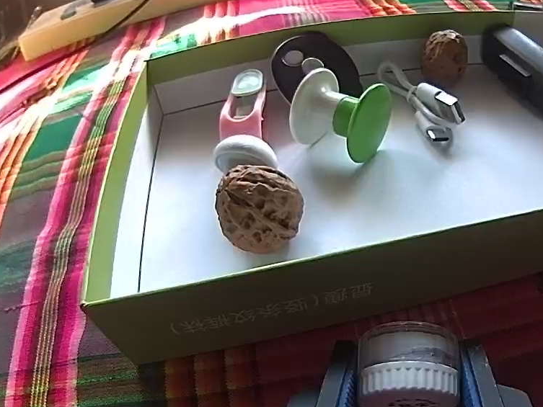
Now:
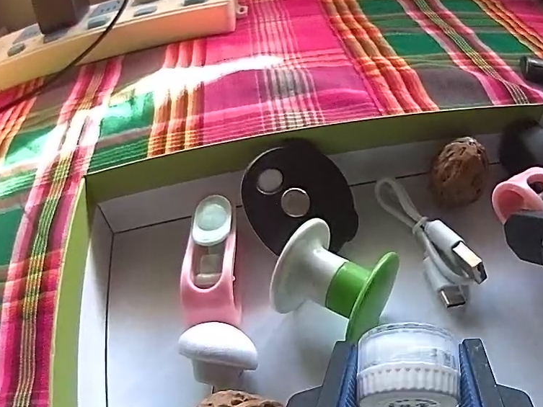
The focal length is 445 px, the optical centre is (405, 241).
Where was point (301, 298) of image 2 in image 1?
[315, 130]
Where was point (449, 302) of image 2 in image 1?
[434, 137]
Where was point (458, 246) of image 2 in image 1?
[440, 94]
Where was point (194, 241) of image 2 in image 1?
[232, 95]
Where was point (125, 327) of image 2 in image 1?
[169, 168]
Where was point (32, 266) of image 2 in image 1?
[89, 146]
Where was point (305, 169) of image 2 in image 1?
[321, 50]
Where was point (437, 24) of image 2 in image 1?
out of view
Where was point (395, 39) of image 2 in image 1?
out of view
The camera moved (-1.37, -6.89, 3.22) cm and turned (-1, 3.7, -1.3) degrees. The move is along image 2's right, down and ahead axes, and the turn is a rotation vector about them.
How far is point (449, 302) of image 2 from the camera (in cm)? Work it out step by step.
Same point in image 1: (434, 137)
Lens distortion: small
Without the rotation = (434, 137) rotated by (1, -3.7, 1.3) degrees = (408, 129)
Disparity in y = 129 - 302 = -173 px
Pixels from centre = 129 - 241 = -112 px
Depth = (focal length * move down - pixels from centre * move ahead) / disparity = (445 * (-6.89) - (-112) * 3.22) / (-173) = (-3066.05 - (-360.64)) / (-173) = -2705.41 / (-173) = 15.6 cm
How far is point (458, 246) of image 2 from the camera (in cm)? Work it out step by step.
Same point in image 1: (440, 94)
Lens distortion: too large to triangulate
Estimated depth ~ 15.5 cm
